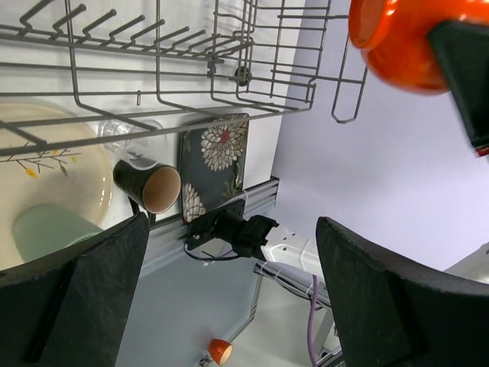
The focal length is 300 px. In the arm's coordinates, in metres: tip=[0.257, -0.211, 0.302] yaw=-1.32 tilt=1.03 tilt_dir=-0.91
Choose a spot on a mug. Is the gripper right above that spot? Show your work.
Mug: pixel (149, 187)
Spot straight below the gripper: left of the picture
Offset right in the picture ≈ 0.115 m
Offset up in the picture ≈ -0.110 m
Picture right, in the arm's axes = (cos(yaw), sin(yaw)) = (cos(-1.32), sin(-1.32)) = (0.248, -0.969)
Picture up, in the arm's axes = (-sin(yaw), cos(yaw)) = (0.969, 0.248)
Move = offset right · picture right + offset up · picture up = 0.115 · (0.248, -0.969) + (-0.110) · (0.969, 0.248) = (-0.078, -0.139) m
Goal = tip + move = (0.257, -0.211) + (-0.078, -0.139) = (0.179, -0.350) m
Distance to move = √((-0.078)² + (-0.139)²) = 0.159 m
Lined up (within 0.02 m)? 0.159 ≥ 0.02, so no
